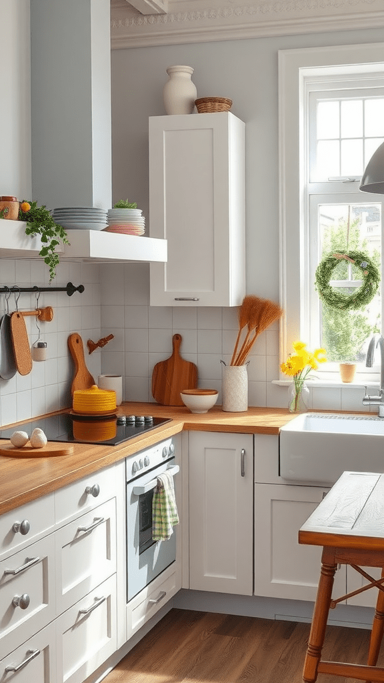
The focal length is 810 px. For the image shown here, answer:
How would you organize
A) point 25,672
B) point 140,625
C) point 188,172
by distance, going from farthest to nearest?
1. point 188,172
2. point 140,625
3. point 25,672

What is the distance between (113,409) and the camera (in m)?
3.45

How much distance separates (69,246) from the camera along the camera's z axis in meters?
2.93

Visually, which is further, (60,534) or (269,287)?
(269,287)

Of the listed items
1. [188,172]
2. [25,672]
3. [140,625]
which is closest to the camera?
[25,672]

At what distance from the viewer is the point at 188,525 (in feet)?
12.0

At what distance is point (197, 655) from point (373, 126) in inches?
101

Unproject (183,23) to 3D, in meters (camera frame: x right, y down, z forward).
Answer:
(-0.04, -1.57, 4.01)

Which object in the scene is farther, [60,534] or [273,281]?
[273,281]

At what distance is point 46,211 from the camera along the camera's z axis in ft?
8.96

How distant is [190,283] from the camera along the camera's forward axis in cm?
387

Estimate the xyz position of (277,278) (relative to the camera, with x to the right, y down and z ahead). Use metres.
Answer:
(0.42, -0.31, 4.00)

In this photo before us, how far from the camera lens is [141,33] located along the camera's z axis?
4082 millimetres

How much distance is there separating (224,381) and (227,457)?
483 millimetres

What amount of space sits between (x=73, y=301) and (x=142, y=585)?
1462 mm

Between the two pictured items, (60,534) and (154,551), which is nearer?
(60,534)

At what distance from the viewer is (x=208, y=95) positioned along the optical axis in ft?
13.3

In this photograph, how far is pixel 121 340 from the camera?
4297mm

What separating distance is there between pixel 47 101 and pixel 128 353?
148cm

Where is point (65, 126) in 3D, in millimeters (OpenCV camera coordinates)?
(-510, -863, 3254)

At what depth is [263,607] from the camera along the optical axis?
371 cm

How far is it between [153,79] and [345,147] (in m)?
1.03

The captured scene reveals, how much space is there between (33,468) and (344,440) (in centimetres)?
132
